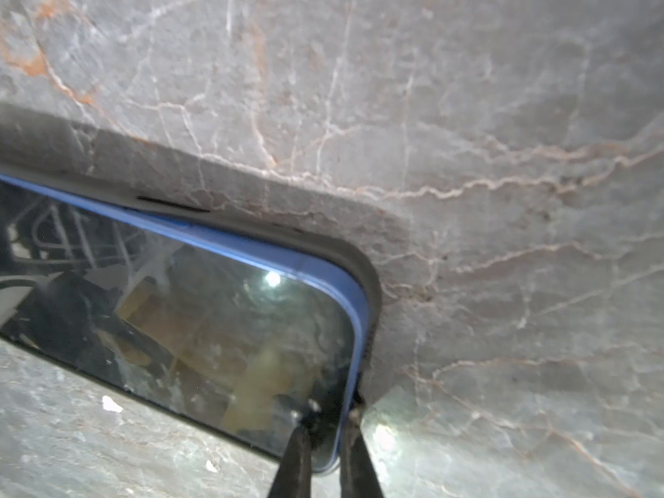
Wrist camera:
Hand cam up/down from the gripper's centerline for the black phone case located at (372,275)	Up
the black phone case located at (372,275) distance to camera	8 centimeters
